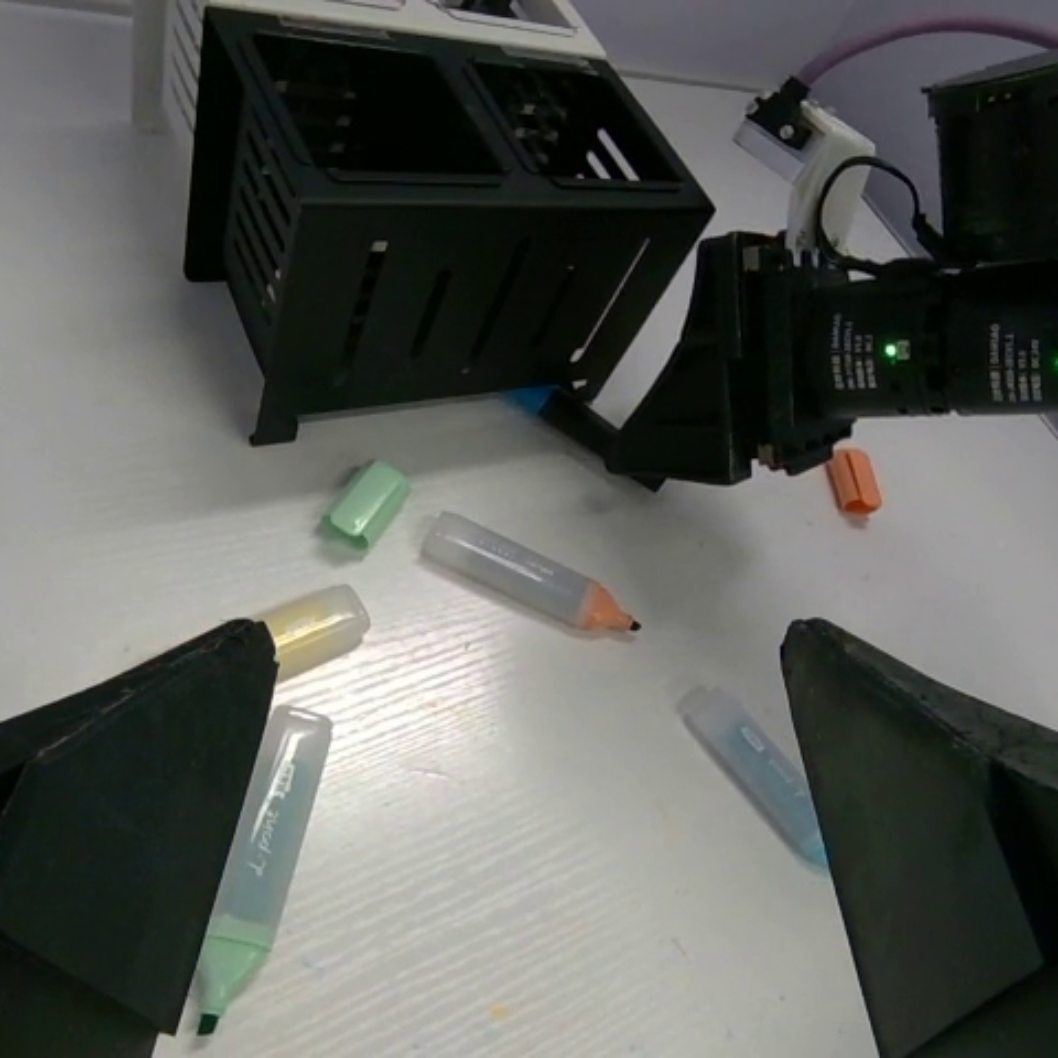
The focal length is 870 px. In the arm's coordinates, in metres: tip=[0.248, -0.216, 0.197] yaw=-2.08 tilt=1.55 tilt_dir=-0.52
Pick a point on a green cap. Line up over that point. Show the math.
Green cap: pixel (380, 490)
Going straight down, the gripper lands at: (327, 906)
Gap right in the image ≈ -0.008 m, ignoring height (the point only appears right of the landing spot because of the viewpoint)
Gap up in the image ≈ 0.162 m
Image right, in the arm's axes = (cos(yaw), sin(yaw)) = (cos(-2.08), sin(-2.08)) = (-0.487, -0.873)
Image up, in the arm's axes = (-sin(yaw), cos(yaw)) = (0.873, -0.487)
Move = gap right × image right + gap up × image up = -0.008 × (-0.487, -0.873) + 0.162 × (0.873, -0.487) = (0.145, -0.072) m
Goal = tip + move = (0.248, -0.216) + (0.145, -0.072) = (0.393, -0.288) m
Distance to move = √(0.145² + (-0.072)²) = 0.162 m
Lined up to begin with (within 0.02 m)? 0.162 ≥ 0.02, so no
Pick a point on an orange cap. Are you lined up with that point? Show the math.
Orange cap: pixel (854, 479)
Going straight down, the gripper lands at: (327, 906)
Gap right in the image ≈ 0.260 m
Gap up in the image ≈ 0.258 m
Image right, in the arm's axes = (cos(yaw), sin(yaw)) = (cos(-2.08), sin(-2.08)) = (-0.487, -0.873)
Image up, in the arm's axes = (-sin(yaw), cos(yaw)) = (0.873, -0.487)
Move = gap right × image right + gap up × image up = 0.260 × (-0.487, -0.873) + 0.258 × (0.873, -0.487) = (0.099, -0.353) m
Goal = tip + move = (0.248, -0.216) + (0.099, -0.353) = (0.347, -0.569) m
Distance to move = √(0.099² + (-0.353)²) = 0.367 m
Lined up (within 0.02 m)? 0.367 ≥ 0.02, so no
